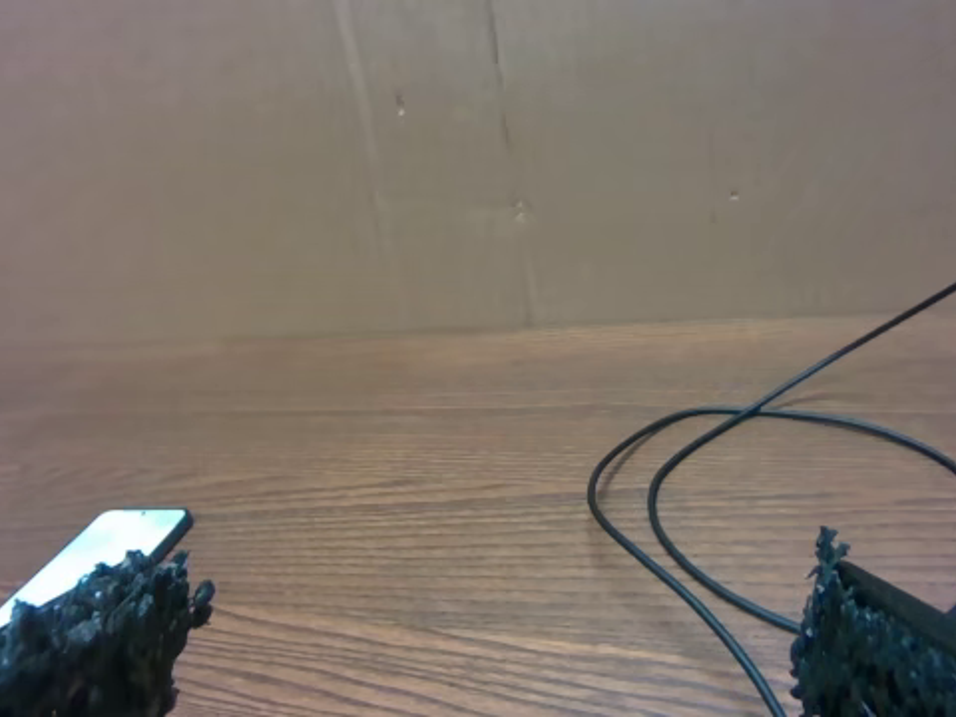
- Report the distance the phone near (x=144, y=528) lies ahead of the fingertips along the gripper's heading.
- 26.8 centimetres
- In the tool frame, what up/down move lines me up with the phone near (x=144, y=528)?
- 21.1 centimetres down
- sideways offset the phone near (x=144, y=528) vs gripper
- 23.9 centimetres to the left
